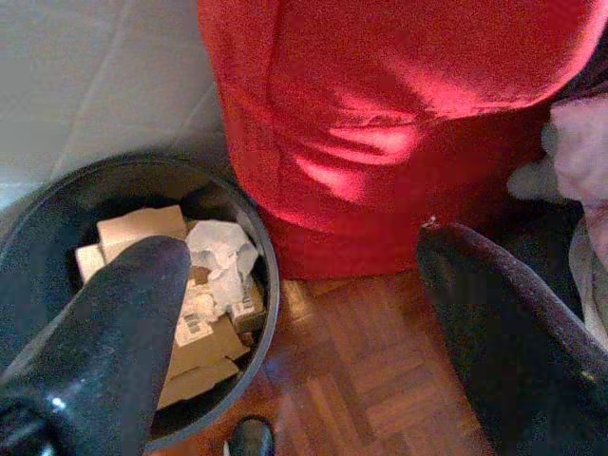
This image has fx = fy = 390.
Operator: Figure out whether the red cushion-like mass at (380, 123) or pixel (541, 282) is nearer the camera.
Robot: Pixel (541, 282).
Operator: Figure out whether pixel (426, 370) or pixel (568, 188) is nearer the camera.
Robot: Pixel (568, 188).
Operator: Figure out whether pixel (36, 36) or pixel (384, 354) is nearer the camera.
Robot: Pixel (36, 36).
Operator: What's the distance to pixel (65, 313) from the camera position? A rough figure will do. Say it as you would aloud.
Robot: Six centimetres.
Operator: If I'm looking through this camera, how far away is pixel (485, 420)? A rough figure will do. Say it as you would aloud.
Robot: Eight centimetres.
